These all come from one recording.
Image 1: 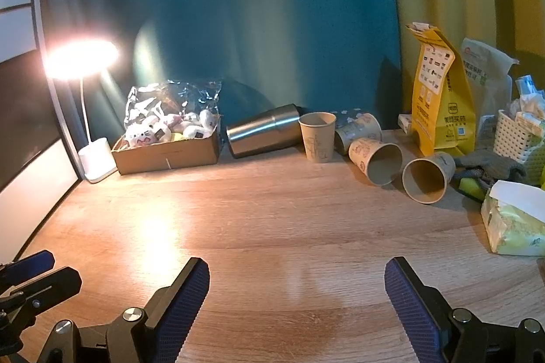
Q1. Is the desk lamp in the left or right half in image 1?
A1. left

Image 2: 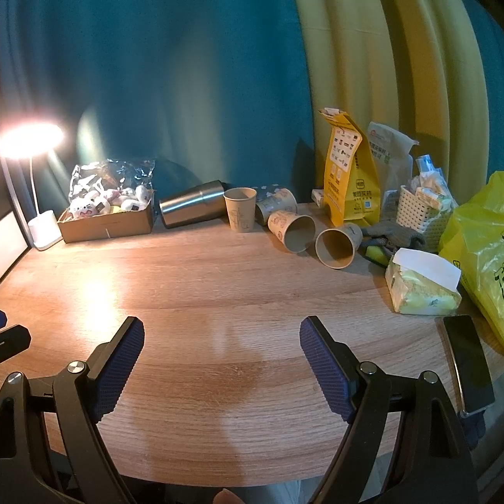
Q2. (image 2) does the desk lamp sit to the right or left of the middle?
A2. left

